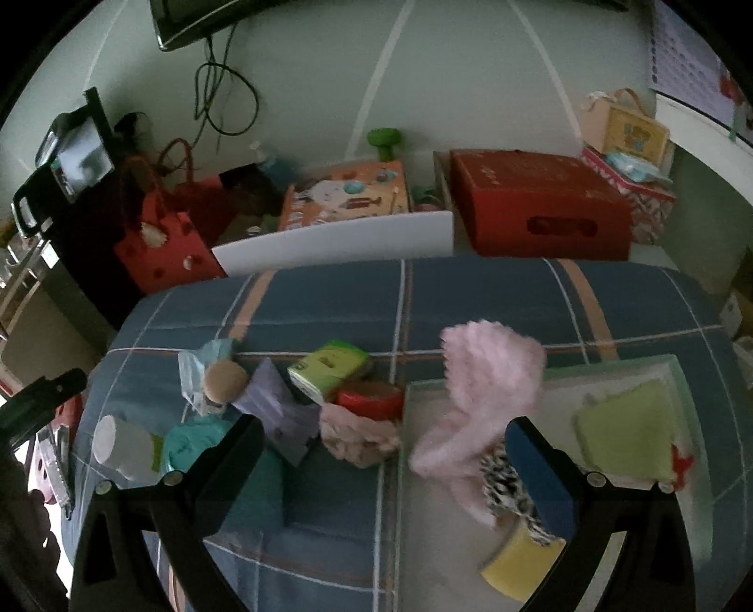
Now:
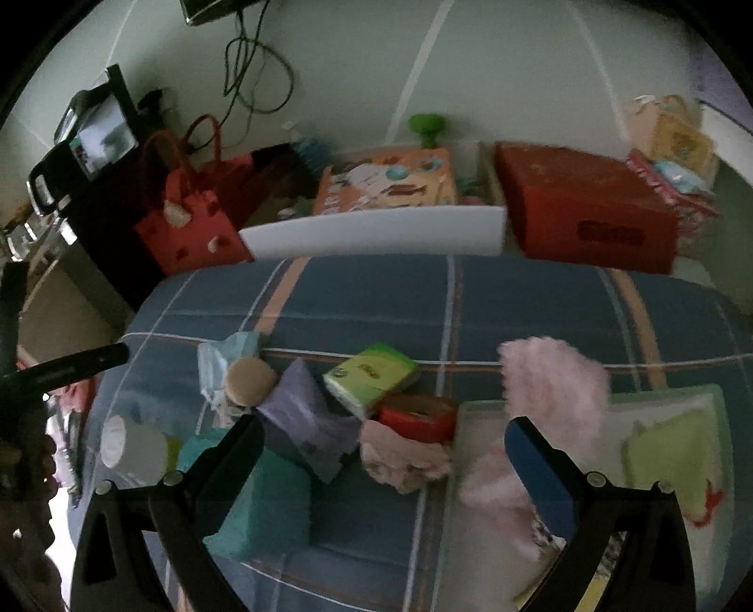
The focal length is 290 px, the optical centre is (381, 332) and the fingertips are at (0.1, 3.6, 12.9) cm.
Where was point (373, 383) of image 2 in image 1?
[330, 372]
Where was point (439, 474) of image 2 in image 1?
[390, 446]
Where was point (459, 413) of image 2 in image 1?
[406, 392]
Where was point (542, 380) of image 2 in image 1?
[481, 359]
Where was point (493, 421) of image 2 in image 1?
[439, 399]
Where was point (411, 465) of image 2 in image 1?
[365, 440]
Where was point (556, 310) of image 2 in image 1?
[501, 299]
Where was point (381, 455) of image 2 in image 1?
[338, 432]
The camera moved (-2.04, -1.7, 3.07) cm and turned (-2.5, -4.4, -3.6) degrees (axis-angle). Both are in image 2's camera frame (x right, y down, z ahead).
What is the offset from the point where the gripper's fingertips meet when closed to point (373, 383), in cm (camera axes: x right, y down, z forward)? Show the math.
Same point in image 1: (330, 372)
Lens distortion: small
Corrected for the turn = (330, 372) rotated by (2.5, 4.4, 3.6) degrees = (351, 356)
Disparity in y = 356 - 383 = -27 px
Pixels from centre = 356 - 332 = 24 px
Depth = (focal length * move down - pixels from centre * move ahead) / disparity = (290 * (-1.7) - 24 * 3.07) / (-27) = (-493 - 73.68) / (-27) = -566.68 / (-27) = 21.0 cm
Right of the camera = (x - centre x) * depth / focal length = (373 - 381) * 21.0 / 290 = -0.6 cm
Down from the camera = (y - centre y) * depth / focal length = (383 - 332) * 21.0 / 290 = 3.7 cm
From the fingertips = (right, down, depth) - fingertips = (-0.6, 3.7, 21.0) - (0.1, 3.6, 12.9) = (-0.7, 0.1, 8.1) cm
Between the fingers? no
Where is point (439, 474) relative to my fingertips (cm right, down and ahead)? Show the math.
Same point in image 1: (390, 446)
Lens distortion: too large to triangulate
Estimated depth ≈ 16.6 cm
Right of the camera ≈ 3.7 cm
Down from the camera ≈ 9.0 cm
From the fingertips = (right, down, depth) - fingertips = (3.7, 9.0, 16.6) - (0.1, 3.6, 12.9) = (3.6, 5.4, 3.7) cm
Between the fingers? no
